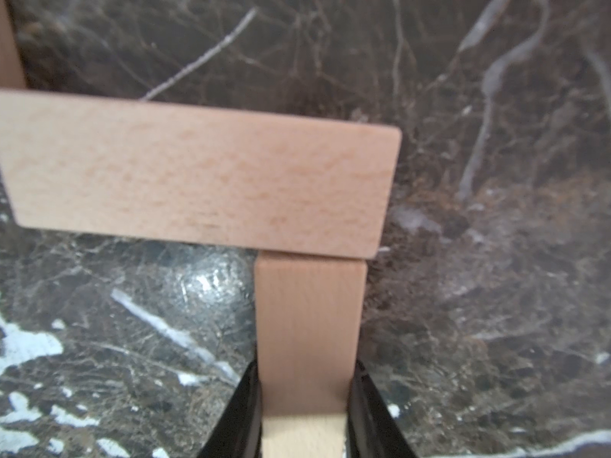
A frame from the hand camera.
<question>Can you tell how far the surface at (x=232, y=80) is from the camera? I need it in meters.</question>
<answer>The surface at (x=232, y=80) lies at roughly 0.064 meters from the camera.</answer>
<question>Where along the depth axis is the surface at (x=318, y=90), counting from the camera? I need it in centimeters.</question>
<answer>In camera coordinates, the surface at (x=318, y=90) has a depth of 6.5 centimeters.</answer>
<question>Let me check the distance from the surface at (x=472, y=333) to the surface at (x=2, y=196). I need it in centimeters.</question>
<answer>A string stretched from the surface at (x=472, y=333) to the surface at (x=2, y=196) would measure 15.5 centimeters.</answer>
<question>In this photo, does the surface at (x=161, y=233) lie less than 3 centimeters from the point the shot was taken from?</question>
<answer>No.</answer>
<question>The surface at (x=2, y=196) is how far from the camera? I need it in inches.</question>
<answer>The depth of the surface at (x=2, y=196) is 3.0 inches.</answer>
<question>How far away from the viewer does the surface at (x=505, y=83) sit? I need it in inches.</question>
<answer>The z-distance from the camera to the surface at (x=505, y=83) is 2.5 inches.</answer>
